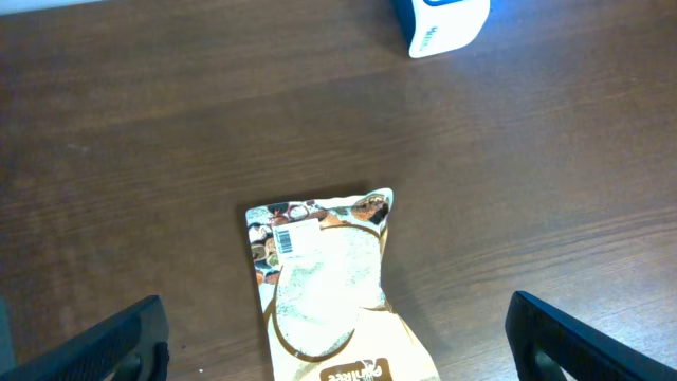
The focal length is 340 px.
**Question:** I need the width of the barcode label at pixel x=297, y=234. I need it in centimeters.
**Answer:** 4.5 cm

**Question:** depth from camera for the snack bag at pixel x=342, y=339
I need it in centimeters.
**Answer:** 34.1 cm

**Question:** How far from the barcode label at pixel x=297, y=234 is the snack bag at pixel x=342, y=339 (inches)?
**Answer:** 4.5 in

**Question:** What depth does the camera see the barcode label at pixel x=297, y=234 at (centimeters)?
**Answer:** 35.8 cm

